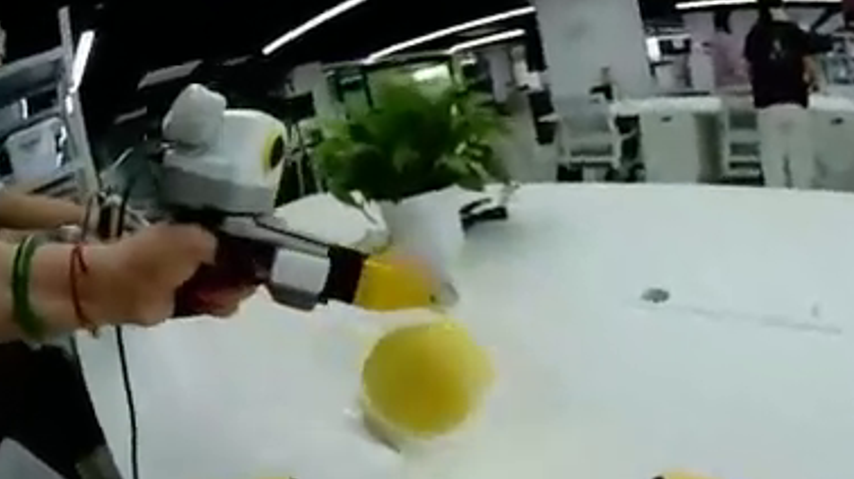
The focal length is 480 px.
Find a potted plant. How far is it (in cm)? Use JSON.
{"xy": [419, 145], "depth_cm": 79.6}
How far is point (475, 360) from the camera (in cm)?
30.1
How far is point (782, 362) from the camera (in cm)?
41.1
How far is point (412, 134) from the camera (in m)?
0.788
